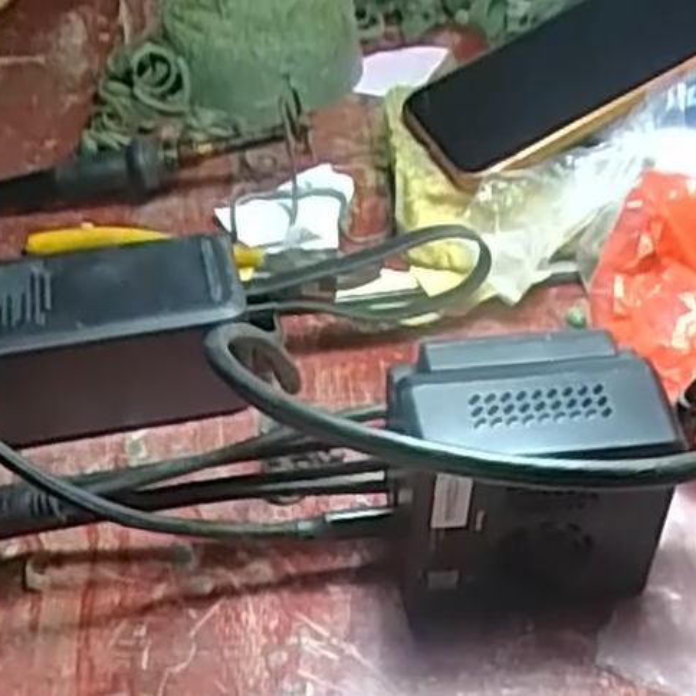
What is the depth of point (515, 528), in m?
0.302
